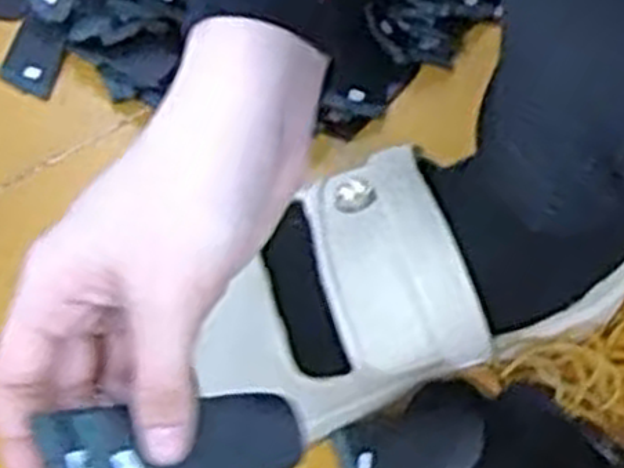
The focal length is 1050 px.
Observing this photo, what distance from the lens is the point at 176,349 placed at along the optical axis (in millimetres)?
319

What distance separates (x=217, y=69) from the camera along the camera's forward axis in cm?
32.0

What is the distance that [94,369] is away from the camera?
35.2 centimetres

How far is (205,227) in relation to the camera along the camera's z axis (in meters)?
0.312

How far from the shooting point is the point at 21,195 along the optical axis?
0.531 meters

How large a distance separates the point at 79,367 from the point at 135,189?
0.223ft

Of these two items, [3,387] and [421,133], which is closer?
[3,387]

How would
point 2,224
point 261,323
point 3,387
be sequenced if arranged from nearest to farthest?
point 3,387, point 261,323, point 2,224

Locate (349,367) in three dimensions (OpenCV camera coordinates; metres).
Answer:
(0.015, 0.054, 0.421)

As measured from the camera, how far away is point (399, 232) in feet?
1.379

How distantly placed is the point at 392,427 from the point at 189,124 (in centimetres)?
20.0

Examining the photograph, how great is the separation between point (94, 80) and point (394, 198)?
0.212m

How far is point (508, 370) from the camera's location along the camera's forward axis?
0.471 metres

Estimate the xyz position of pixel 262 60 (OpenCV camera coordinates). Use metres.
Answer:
(-0.015, -0.052, 0.318)

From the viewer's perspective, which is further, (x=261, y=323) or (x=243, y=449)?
(x=261, y=323)

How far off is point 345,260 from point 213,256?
0.114 metres

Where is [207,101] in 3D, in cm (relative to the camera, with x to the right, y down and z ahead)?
(-3.1, -4.0, 31.8)

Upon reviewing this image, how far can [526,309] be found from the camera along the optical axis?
16.53 inches

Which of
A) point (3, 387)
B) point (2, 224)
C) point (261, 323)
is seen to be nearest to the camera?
point (3, 387)

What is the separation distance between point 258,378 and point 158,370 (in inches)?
4.22

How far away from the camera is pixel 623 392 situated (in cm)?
47.6
